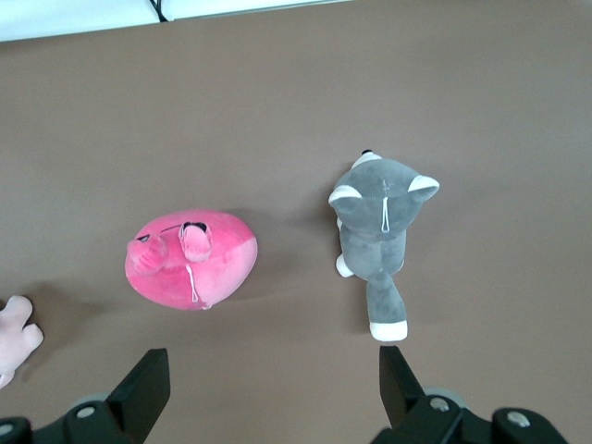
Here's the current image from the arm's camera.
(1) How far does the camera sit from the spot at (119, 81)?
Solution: 59.9 cm
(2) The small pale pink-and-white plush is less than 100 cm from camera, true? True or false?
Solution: true
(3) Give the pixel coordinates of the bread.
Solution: I can't tell, because I don't see any bread.
